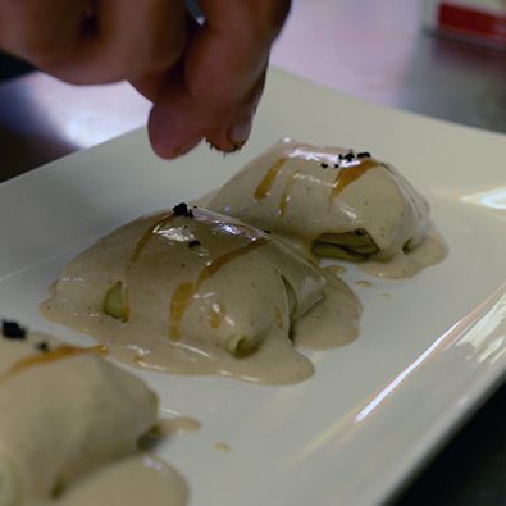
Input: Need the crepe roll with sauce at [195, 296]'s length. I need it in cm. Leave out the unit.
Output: 9.5
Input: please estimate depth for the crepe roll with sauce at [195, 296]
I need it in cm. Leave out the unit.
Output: 45.8
